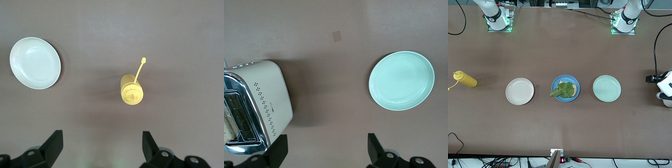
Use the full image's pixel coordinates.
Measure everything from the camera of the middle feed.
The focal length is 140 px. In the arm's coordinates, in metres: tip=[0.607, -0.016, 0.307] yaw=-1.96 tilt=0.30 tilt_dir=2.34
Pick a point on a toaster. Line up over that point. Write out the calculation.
Toaster: at (257, 105)
Where the gripper would land: (345, 71)
Error right in the picture ≈ -0.209 m
Error up in the picture ≈ -0.046 m
Picture right, in the arm's axes = (cos(yaw), sin(yaw)) = (cos(-1.96), sin(-1.96)) = (-0.379, -0.925)
Picture up, in the arm's axes = (-sin(yaw), cos(yaw)) = (0.925, -0.379)
Move = error right × picture right + error up × picture up = -0.209 × (-0.379, -0.925) + (-0.046) × (0.925, -0.379) = (0.037, 0.211) m
Target = tip + move = (0.607, -0.016) + (0.037, 0.211) = (0.644, 0.195) m
Length of the move = √(0.037² + 0.211²) = 0.214 m
Already lined up (within 0.02 m)? 0.214 ≥ 0.02, so no
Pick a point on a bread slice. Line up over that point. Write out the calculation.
Bread slice: at (229, 128)
Where the gripper would land: (345, 71)
Error right in the picture ≈ -0.295 m
Error up in the picture ≈ -0.109 m
Picture right, in the arm's axes = (cos(yaw), sin(yaw)) = (cos(-1.96), sin(-1.96)) = (-0.379, -0.925)
Picture up, in the arm's axes = (-sin(yaw), cos(yaw)) = (0.925, -0.379)
Move = error right × picture right + error up × picture up = -0.295 × (-0.379, -0.925) + (-0.109) × (0.925, -0.379) = (0.011, 0.314) m
Target = tip + move = (0.607, -0.016) + (0.011, 0.314) = (0.618, 0.298) m
Length of the move = √(0.011² + 0.314²) = 0.314 m
Already lined up (within 0.02 m)? 0.314 ≥ 0.02, so no
